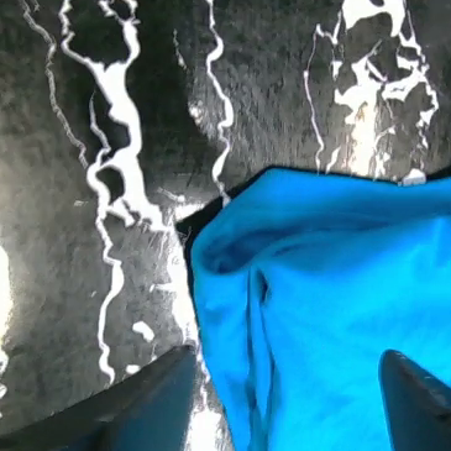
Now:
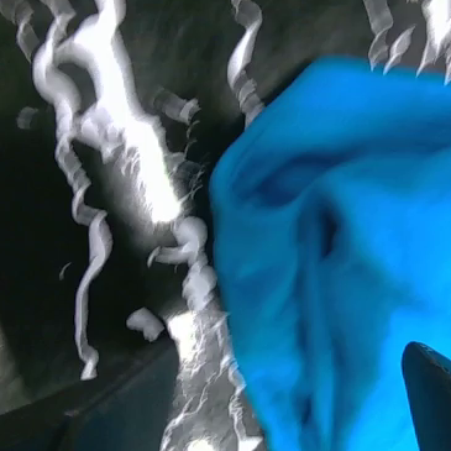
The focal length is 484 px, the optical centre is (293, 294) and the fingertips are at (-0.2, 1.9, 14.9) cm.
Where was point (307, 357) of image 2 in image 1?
[252, 362]
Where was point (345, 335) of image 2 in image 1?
[277, 351]
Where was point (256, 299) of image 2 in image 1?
[218, 322]
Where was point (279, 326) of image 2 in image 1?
[234, 341]
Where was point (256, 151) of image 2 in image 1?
[225, 227]
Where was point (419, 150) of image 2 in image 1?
[344, 229]
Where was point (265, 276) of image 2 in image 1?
[224, 308]
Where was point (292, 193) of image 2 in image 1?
[248, 255]
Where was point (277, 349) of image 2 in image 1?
[232, 355]
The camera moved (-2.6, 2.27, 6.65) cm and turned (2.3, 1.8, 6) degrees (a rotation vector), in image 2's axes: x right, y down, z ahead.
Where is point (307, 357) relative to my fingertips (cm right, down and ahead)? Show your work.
Same point in image 1: (252, 362)
Lens distortion: small
Without the rotation = (252, 362) rotated by (-2.3, -1.8, -6) degrees = (245, 387)
Disparity in x = 245 - 307 = -62 px
Pixels from centre = 245 - 293 = -48 px
Depth = (focal length * move right - pixels from centre * move ahead) / disparity = (484 * (-2.6) - (-48) * 6.65) / (-62) = (-1258.4 - (-319.2)) / (-62) = -939.2 / (-62) = 15.1 cm
Right of the camera = (x - centre x) * depth / focal length = (307 - 293) * 15.1 / 484 = 0.4 cm
Down from the camera = (y - centre y) * depth / focal length = (357 - 294) * 15.1 / 484 = 2.0 cm
Offset = (right, down, depth) - fingertips = (0.4, 2.0, 15.1) - (-0.2, 1.9, 14.9) = (0.6, 0.1, 0.2) cm
Between the fingers? yes
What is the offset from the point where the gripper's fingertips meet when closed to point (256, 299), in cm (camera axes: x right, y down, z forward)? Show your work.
Same point in image 1: (218, 322)
Lens distortion: small
Without the rotation = (218, 322) rotated by (-2.3, -1.8, -6) degrees = (206, 350)
Disparity in y = 350 - 299 = 51 px
Pixels from centre = 350 - 294 = 56 px
Depth = (focal length * move down - pixels from centre * move ahead) / disparity = (484 * 2.27 - 56 * 6.65) / 51 = (1098.68 - 372.4) / 51 = 726.28 / 51 = 14.2 cm
Right of the camera = (x - centre x) * depth / focal length = (256 - 293) * 14.2 / 484 = -1.1 cm
Down from the camera = (y - centre y) * depth / focal length = (299 - 294) * 14.2 / 484 = 0.1 cm
Offset = (right, down, depth) - fingertips = (-1.1, 0.1, 14.2) - (-0.2, 1.9, 14.9) = (-0.9, -1.8, -0.7) cm
Between the fingers? maybe
